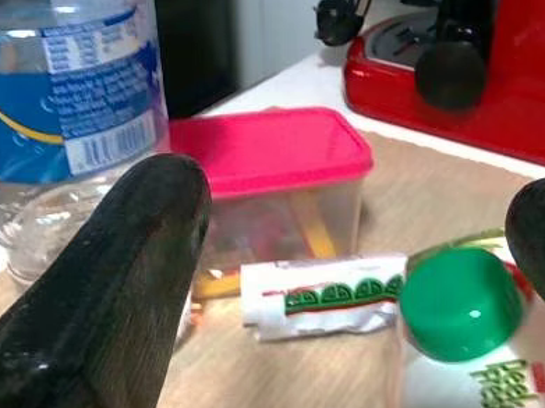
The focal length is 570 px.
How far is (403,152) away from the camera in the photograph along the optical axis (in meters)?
0.383

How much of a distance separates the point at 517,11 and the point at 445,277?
263 mm

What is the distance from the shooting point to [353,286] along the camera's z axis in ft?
0.744

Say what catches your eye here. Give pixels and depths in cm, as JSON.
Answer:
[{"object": "pink-lidded box", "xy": [275, 171], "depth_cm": 23.2}, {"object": "green cap", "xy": [460, 305], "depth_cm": 13.0}]

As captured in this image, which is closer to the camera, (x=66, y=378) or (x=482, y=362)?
(x=66, y=378)

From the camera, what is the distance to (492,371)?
0.405 feet

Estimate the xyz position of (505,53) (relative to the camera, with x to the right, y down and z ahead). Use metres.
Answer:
(0.151, -0.098, 0.347)

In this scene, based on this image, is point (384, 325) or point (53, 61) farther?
point (384, 325)

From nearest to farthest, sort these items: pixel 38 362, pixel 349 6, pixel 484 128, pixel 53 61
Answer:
1. pixel 38 362
2. pixel 53 61
3. pixel 484 128
4. pixel 349 6

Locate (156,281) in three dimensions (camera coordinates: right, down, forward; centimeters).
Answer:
(-1.5, 1.0, 7.6)

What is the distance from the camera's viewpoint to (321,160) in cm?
24.0

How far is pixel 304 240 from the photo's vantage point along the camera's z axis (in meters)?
0.260

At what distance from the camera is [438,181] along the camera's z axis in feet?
1.153

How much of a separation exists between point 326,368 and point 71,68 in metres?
0.147

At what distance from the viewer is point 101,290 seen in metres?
0.065

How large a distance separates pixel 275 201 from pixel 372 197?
114 millimetres

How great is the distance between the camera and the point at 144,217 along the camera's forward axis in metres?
0.077

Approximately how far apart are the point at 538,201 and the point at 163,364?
0.210 ft
